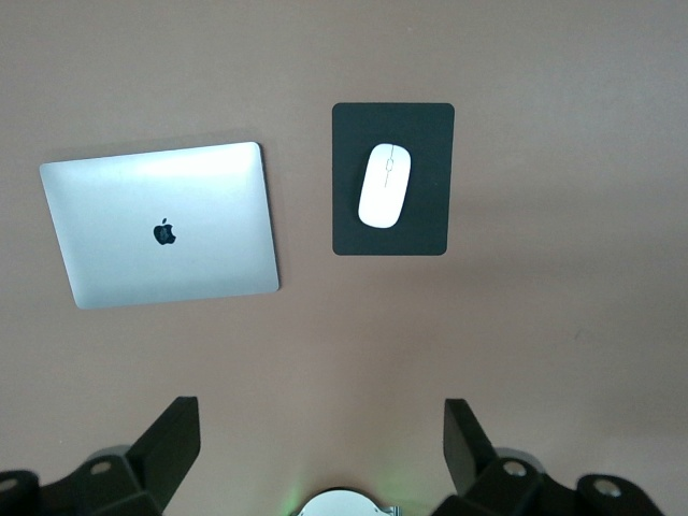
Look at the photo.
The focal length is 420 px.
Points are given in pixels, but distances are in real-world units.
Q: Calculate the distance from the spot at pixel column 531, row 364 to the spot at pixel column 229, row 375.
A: Measured in 3D, the distance from the spot at pixel column 531, row 364 to the spot at pixel column 229, row 375 is 47.4 cm.
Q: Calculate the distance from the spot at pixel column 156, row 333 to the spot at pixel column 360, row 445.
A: The distance separating the spot at pixel column 156, row 333 and the spot at pixel column 360, row 445 is roughly 37.1 cm.
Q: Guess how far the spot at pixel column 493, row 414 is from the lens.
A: Along the camera's viewing axis, the spot at pixel column 493, row 414 is 67.3 cm out.
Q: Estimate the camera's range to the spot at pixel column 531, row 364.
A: Seen from the camera, the spot at pixel column 531, row 364 lies at a depth of 65.2 cm.
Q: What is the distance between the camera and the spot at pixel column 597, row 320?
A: The photo places the spot at pixel column 597, row 320 at a depth of 63.4 cm.
